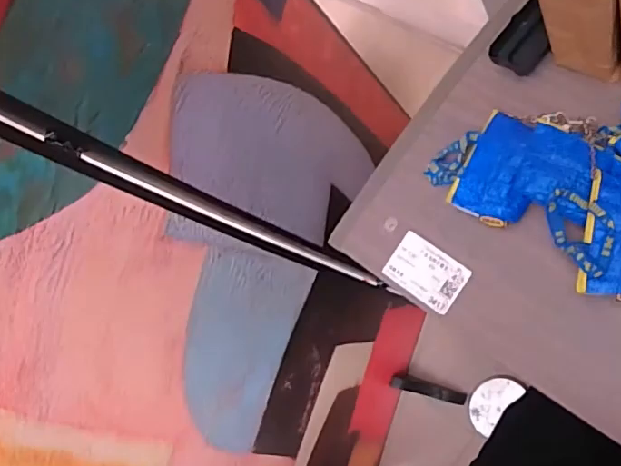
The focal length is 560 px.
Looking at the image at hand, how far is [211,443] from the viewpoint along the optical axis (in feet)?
2.315

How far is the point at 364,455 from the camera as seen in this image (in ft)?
3.603

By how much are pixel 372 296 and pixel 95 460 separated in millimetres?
571

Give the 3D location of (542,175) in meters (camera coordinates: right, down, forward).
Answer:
(0.199, -0.052, 0.454)

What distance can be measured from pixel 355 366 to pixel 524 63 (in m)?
0.631

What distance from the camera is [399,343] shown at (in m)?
1.124

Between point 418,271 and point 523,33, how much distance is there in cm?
27.5

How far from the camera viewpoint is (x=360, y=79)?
1.013 metres

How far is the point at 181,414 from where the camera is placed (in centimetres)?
64.4

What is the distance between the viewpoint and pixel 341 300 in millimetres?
876

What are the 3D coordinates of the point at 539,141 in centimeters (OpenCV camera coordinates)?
(20.3, -8.6, 47.0)

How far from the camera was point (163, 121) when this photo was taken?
560 mm

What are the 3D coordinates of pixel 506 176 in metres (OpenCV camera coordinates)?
(0.175, -0.053, 0.481)

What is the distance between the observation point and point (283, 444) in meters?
0.842

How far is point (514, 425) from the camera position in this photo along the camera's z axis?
66.1 centimetres
